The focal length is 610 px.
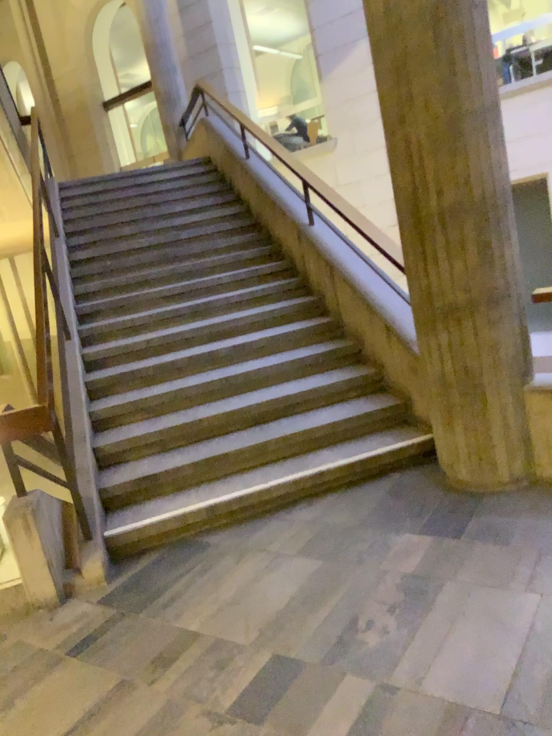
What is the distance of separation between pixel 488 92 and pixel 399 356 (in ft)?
5.29

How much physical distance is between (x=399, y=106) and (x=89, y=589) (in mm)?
2698

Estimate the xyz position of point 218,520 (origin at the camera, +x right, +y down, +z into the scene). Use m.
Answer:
(-0.31, 0.88, 3.33)

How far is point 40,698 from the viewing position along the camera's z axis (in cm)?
222

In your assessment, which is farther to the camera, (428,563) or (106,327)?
(106,327)

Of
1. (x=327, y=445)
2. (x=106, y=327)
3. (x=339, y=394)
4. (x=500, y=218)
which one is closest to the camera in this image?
(x=500, y=218)

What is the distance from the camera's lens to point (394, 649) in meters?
2.08

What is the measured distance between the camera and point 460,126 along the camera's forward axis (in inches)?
107

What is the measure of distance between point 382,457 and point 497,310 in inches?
43.6

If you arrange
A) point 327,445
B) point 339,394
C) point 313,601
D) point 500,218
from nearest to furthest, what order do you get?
point 313,601, point 500,218, point 327,445, point 339,394

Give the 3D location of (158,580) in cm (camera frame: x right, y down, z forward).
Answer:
(-55, 104, 287)

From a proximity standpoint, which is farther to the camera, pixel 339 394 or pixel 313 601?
pixel 339 394

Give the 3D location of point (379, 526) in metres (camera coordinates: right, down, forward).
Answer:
(0.51, 0.81, 2.94)

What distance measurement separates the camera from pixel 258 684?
2.06 m

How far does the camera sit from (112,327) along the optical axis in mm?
4797

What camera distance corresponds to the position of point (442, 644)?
206 centimetres

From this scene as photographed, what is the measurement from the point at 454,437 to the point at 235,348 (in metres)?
1.96

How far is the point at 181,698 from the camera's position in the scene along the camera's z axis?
2.08m

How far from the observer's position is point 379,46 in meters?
2.79

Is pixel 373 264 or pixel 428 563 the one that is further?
pixel 373 264

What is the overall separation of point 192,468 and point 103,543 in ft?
2.30

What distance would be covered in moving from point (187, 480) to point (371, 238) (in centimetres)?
194

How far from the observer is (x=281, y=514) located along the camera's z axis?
331 cm
